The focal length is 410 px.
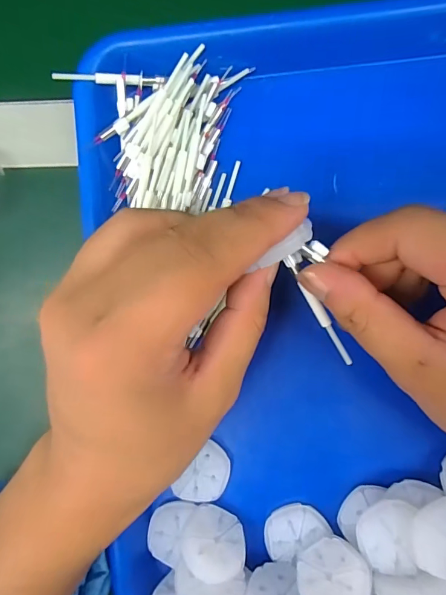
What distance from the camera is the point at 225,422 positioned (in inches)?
9.87

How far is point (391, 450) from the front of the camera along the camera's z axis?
235 mm

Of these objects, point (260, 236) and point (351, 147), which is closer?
point (260, 236)

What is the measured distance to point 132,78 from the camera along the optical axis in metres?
0.223

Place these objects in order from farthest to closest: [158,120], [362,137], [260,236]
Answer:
[362,137] > [158,120] > [260,236]

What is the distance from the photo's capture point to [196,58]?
21.7cm

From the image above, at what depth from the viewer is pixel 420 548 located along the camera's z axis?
0.203 meters

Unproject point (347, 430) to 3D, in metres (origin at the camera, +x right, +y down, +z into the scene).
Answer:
(0.075, 0.080, 0.246)

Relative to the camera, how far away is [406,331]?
0.161m

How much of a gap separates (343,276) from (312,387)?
11.0cm

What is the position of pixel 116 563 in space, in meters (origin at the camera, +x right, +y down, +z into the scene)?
(-0.061, 0.152, 0.233)

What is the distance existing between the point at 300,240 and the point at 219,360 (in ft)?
0.188

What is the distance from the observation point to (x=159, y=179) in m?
0.228

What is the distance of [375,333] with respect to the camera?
0.163m

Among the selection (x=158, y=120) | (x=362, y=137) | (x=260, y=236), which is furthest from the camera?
(x=362, y=137)

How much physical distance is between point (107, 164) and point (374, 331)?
16.6 centimetres

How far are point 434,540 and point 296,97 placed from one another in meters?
0.249

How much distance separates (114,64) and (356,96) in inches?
5.47

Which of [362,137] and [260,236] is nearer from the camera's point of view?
[260,236]

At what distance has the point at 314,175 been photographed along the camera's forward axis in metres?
0.248

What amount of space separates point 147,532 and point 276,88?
0.274 metres

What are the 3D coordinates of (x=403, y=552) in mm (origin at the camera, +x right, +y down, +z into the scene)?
(94, 133, 213)

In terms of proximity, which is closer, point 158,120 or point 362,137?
point 158,120
